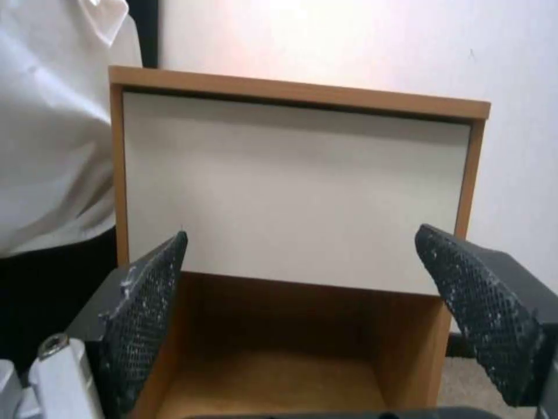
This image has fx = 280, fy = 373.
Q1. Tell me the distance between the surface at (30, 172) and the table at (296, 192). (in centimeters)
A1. Approximately 26.9 centimeters.

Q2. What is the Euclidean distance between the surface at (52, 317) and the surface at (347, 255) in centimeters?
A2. My estimate is 38.4 centimeters.

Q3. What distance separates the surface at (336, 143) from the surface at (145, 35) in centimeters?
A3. My estimate is 46.3 centimeters.

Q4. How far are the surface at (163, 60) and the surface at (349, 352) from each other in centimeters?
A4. Somewhere around 60.8 centimeters.

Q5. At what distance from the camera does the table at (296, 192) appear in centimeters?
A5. Close to 31.5 centimeters.

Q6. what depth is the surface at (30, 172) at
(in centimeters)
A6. Around 27.7 centimeters.

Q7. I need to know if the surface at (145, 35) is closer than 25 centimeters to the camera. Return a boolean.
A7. False

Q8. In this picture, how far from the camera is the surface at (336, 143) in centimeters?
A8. Close to 30.3 centimeters.

